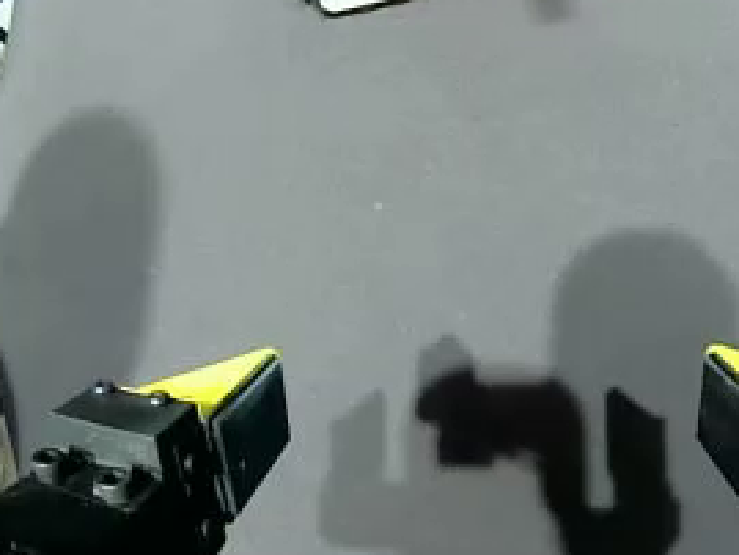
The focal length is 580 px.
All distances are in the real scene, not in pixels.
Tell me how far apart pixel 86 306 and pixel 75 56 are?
0.161 metres

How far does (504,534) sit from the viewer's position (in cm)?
20.9

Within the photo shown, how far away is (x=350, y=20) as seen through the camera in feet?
0.874

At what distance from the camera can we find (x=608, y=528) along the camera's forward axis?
19.7 centimetres

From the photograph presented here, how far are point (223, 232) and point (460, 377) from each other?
0.410ft

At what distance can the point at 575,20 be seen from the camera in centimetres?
23.2

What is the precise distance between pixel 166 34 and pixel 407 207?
0.599 feet

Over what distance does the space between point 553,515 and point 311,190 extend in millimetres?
169

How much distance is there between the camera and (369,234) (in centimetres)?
24.5

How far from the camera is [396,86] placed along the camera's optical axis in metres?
0.253

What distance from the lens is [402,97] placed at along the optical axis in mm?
251

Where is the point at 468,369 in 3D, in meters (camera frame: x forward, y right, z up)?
(0.224, 0.037, -0.036)

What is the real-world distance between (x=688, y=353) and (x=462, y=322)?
0.292ft

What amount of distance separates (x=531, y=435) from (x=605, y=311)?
5.6cm

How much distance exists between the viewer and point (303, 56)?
0.887ft

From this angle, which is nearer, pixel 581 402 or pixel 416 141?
pixel 581 402

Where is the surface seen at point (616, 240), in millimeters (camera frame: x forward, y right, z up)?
(213, 96, 13)

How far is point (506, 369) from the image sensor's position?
21.9 cm

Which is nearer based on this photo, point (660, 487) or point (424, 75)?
point (660, 487)

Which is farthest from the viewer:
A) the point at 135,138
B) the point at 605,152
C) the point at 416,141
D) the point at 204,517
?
the point at 135,138

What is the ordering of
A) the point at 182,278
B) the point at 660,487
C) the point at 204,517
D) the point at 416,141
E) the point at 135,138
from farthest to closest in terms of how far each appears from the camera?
the point at 135,138
the point at 182,278
the point at 416,141
the point at 660,487
the point at 204,517

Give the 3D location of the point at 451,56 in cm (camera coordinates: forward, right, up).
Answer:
(24.7, 3.6, 9.9)

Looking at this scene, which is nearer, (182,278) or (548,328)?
(548,328)
